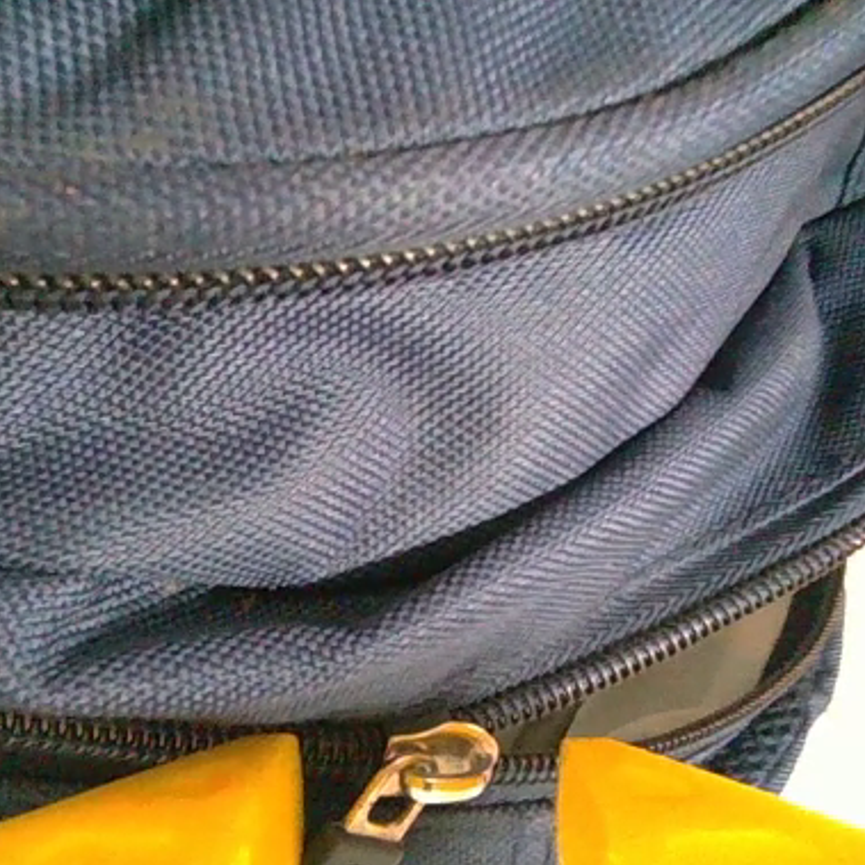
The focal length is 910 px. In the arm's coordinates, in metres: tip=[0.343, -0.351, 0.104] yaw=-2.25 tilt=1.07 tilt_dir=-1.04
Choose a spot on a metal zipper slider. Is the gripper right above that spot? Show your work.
Metal zipper slider: pixel (441, 765)
Going straight down, the gripper lands at: (397, 787)
Gap right in the image ≈ 0.005 m
Gap up in the image ≈ 0.002 m
Image right, in the arm's axes = (cos(yaw), sin(yaw)) = (cos(-2.25), sin(-2.25)) = (-0.628, -0.778)
Image up, in the arm's axes = (-sin(yaw), cos(yaw)) = (0.778, -0.628)
Move = gap right × image right + gap up × image up = 0.005 × (-0.628, -0.778) + 0.002 × (0.778, -0.628) = (-0.002, -0.005) m
Goal = tip + move = (0.343, -0.351) + (-0.002, -0.005) = (0.341, -0.356) m
Distance to move = √((-0.002)² + (-0.005)²) = 0.005 m
Lined up (within 0.02 m)? 0.005 < 0.02, so yes
